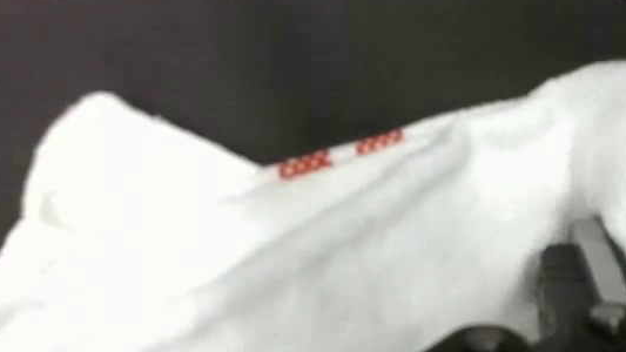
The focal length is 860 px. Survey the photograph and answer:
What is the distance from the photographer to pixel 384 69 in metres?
0.17

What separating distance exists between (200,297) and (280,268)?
0.61 inches

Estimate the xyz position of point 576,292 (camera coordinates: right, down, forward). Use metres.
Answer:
(0.045, 0.020, 0.143)

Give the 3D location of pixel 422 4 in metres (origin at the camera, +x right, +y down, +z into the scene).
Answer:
(0.020, -0.032, 0.160)

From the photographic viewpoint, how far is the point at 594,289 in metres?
0.14

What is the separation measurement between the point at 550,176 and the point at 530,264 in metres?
0.02

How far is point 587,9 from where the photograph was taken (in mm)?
157

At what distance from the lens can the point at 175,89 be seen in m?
0.17

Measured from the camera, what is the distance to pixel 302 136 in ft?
0.56

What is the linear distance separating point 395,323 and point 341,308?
0.01m

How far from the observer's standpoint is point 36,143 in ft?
0.58

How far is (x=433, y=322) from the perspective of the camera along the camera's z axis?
16.4 centimetres

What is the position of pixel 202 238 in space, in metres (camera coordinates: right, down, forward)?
(-0.020, 0.012, 0.164)

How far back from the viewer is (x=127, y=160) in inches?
6.61

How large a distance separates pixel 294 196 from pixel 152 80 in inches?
1.37

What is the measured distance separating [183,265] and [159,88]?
0.03 meters

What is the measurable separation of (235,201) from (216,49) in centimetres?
2.9

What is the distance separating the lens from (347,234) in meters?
0.16
